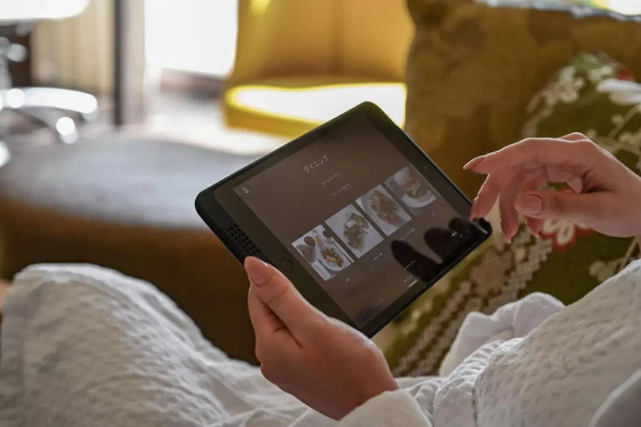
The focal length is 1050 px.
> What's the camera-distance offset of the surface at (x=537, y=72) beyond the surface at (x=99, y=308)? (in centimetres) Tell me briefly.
Estimated 23.2 centimeters.
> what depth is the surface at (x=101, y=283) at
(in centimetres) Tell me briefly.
80.4 centimeters from the camera.
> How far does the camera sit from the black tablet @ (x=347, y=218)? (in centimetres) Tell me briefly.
Its depth is about 76.7 centimeters.
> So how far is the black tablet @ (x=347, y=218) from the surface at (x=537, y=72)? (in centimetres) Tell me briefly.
Around 34.4 centimeters, point to point.
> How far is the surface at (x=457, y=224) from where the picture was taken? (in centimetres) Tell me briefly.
About 81.8 centimeters.
